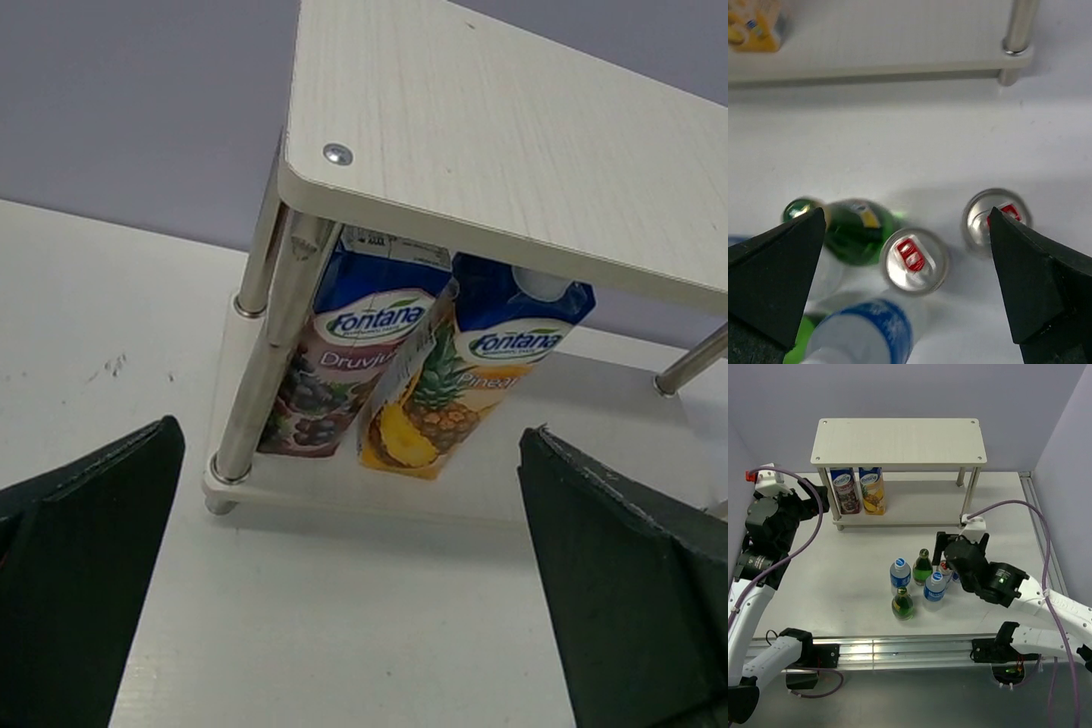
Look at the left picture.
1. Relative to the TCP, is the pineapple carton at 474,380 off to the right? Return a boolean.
true
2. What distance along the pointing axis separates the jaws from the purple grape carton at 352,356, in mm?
about 140 mm
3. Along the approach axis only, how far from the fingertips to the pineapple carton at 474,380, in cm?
about 14.7 cm
